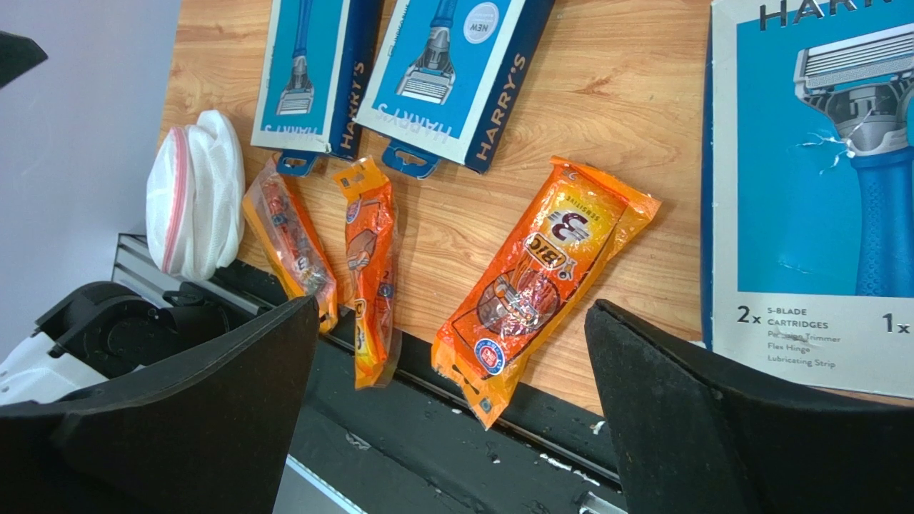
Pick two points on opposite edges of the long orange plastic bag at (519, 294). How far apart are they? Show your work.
Physical size ≈ 17.9 cm
Edge pixels: (453, 380), (611, 176)
Size in pixels = √((611 - 453)² + (380 - 176)²) = 258 px
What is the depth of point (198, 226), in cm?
47.8
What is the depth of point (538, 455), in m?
0.307
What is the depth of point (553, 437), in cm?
32.2
